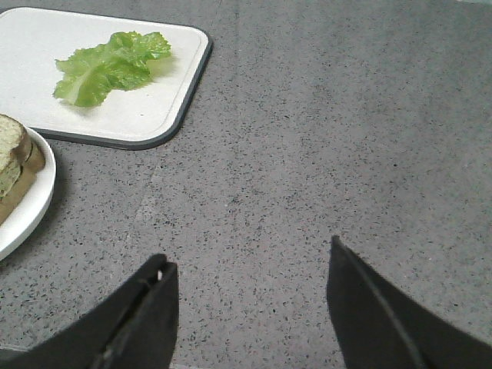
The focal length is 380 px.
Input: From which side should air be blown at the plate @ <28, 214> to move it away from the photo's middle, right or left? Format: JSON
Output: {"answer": "right"}
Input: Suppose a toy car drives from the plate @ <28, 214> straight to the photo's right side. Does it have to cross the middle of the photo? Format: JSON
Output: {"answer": "yes"}
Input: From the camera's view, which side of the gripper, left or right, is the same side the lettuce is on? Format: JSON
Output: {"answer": "left"}
